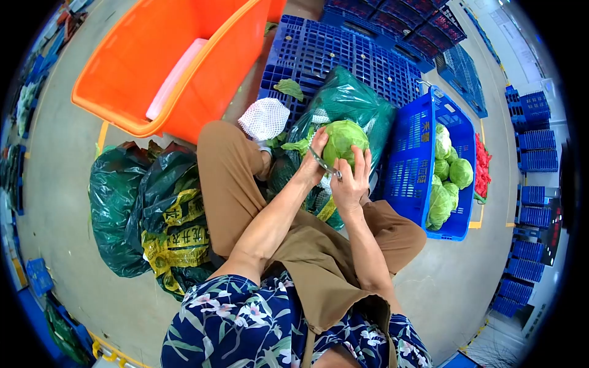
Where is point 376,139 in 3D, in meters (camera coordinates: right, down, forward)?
(0.406, -0.213, 0.769)

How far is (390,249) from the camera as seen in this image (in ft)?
1.460

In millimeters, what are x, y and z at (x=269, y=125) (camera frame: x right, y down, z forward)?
(-74, -255, 764)

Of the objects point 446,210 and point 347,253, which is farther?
point 446,210

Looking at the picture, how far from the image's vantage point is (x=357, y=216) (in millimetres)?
389

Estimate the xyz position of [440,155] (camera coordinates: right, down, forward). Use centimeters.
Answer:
(75.6, -15.2, 68.9)

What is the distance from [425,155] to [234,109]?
0.963m

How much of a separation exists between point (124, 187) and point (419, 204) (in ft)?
3.427

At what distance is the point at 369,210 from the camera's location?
2.196 ft

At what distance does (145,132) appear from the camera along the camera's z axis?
331mm

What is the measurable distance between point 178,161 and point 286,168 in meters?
0.394

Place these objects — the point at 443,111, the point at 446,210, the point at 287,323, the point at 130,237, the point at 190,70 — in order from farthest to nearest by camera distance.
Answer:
the point at 443,111 → the point at 446,210 → the point at 130,237 → the point at 190,70 → the point at 287,323

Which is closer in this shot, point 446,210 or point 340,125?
point 340,125

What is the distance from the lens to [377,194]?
0.936 m

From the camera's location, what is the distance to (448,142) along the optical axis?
0.651m

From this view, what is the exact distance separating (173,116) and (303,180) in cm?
40.5

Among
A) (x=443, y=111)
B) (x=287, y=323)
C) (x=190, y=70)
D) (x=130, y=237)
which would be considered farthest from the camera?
(x=443, y=111)

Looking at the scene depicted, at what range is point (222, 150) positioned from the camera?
36.5 cm

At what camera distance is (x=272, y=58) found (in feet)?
2.706

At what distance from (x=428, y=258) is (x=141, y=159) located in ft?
6.434

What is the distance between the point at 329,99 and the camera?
72.9 centimetres

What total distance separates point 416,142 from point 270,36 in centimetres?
110.2
